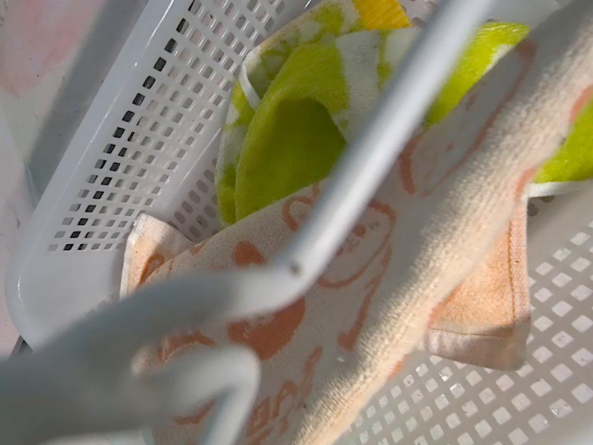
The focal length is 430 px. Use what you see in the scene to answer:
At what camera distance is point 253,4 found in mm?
246

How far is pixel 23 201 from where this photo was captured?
328 millimetres

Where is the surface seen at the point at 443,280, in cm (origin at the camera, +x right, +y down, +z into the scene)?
(3.0, 1.2, 10.9)

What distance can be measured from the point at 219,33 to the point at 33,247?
0.160m

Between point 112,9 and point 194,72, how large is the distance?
0.395ft

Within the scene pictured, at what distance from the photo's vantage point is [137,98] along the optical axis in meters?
0.229

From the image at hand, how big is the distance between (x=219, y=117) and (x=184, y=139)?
31 mm

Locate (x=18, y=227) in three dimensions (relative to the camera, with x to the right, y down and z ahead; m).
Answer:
(-0.248, 0.004, 0.331)

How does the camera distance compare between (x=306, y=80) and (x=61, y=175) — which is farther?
(x=306, y=80)

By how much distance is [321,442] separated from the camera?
107 millimetres

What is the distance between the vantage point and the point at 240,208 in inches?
11.59

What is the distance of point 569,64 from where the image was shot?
0.110 metres

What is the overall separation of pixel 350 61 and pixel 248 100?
0.063 m

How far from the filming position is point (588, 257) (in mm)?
301

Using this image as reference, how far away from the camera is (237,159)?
29.1 cm

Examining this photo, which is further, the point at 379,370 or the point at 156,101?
the point at 156,101
